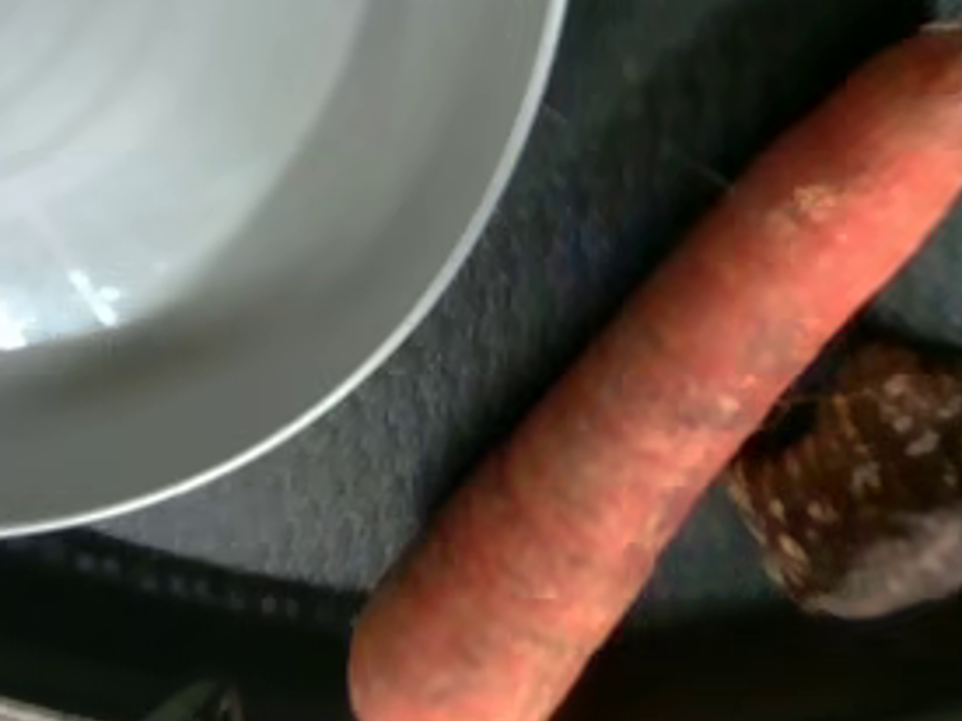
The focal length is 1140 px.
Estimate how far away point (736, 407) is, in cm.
14.3
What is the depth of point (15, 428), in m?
0.164
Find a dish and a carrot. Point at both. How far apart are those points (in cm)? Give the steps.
Dish: at (36, 1), depth ≈ 13.3 cm
Carrot: at (487, 624), depth ≈ 15.1 cm
Gap in the image plane ≈ 9.3 cm
Depth gap = 15.1 - 13.3 = 1.8 cm
Distance = √(gap in the image plane² + depth gap²) = √(9.3² + 1.8²) = 9.5 cm
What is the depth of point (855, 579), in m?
0.154
